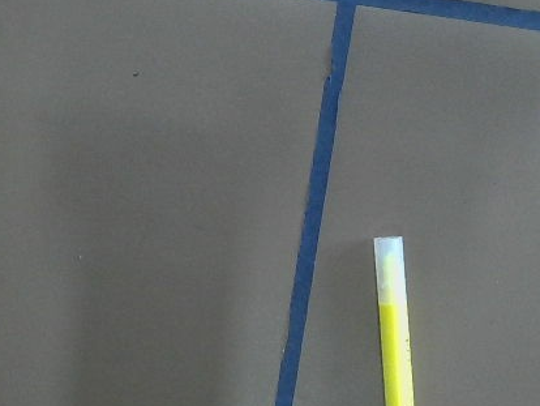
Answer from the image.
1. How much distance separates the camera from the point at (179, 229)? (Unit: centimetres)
34.2 centimetres
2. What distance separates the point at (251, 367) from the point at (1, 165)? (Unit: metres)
0.181 metres
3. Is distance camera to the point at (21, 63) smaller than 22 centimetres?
no
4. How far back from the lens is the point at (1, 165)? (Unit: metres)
0.349 metres
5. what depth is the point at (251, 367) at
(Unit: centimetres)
34.1 centimetres
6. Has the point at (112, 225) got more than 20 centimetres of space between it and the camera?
yes
